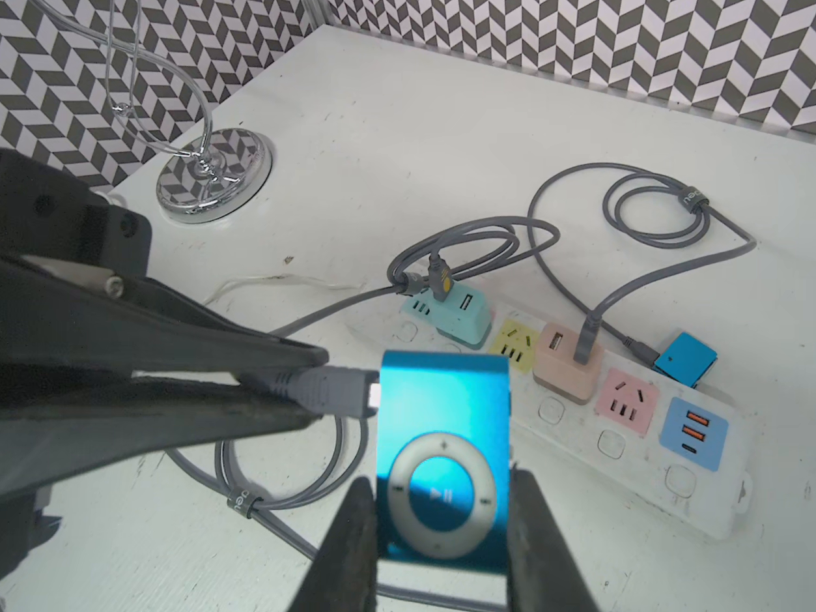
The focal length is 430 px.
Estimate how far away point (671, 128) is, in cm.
49.2
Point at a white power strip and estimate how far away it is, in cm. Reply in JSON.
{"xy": [705, 496], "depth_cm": 26.8}
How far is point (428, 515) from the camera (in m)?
0.09
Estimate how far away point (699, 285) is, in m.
0.38
